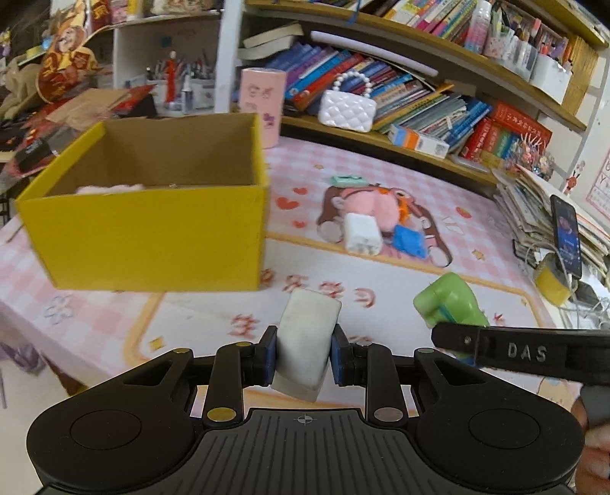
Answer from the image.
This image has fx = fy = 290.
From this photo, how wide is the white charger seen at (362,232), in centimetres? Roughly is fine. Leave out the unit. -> 5
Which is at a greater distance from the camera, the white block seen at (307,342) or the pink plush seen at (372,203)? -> pink plush
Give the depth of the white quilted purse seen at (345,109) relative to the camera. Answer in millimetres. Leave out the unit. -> 567
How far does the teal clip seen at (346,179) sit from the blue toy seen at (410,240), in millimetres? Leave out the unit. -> 166
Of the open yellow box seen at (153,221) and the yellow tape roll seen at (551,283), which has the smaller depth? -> open yellow box
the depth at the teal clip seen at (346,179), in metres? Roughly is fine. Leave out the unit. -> 0.46
